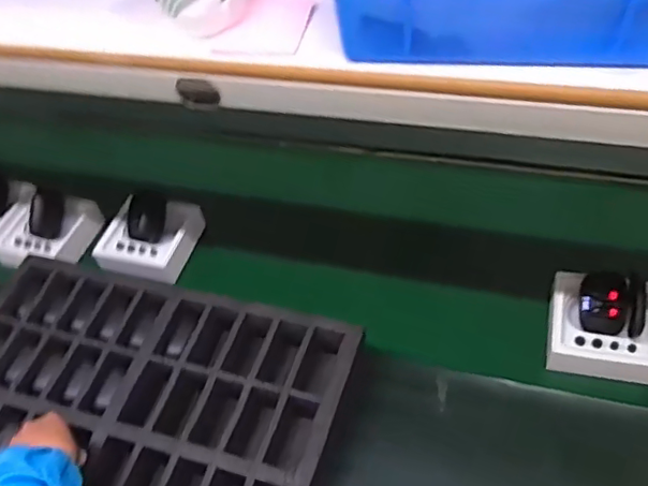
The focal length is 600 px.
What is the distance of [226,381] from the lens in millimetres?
749

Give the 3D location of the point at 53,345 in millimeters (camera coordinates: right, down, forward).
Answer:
(-377, 146, 821)

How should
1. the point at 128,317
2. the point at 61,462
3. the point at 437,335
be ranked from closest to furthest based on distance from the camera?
the point at 61,462 < the point at 128,317 < the point at 437,335

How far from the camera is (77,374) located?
2.592 ft

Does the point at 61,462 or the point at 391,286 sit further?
the point at 391,286

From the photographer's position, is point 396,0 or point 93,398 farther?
point 93,398

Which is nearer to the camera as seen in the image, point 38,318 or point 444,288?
point 38,318

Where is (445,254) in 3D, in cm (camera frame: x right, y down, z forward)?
(30.0, 3.7, 148.2)

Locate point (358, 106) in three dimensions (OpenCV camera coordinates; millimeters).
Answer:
(34, -130, 610)

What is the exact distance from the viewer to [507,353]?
1.358 meters

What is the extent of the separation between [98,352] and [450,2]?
0.624m

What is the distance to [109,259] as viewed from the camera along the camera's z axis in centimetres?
99.1

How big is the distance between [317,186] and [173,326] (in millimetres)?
819

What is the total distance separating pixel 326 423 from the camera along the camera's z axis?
2.266ft

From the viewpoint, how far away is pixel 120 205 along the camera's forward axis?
1.048 meters

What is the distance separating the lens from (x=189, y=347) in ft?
2.600

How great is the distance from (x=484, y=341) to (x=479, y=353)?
3.1 centimetres

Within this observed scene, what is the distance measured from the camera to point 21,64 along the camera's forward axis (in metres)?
0.642

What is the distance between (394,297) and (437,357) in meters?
0.177

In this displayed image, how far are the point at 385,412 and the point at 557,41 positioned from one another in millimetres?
538

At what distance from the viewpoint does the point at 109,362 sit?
2.612ft

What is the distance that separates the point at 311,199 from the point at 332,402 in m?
0.954

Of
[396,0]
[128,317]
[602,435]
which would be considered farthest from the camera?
[128,317]
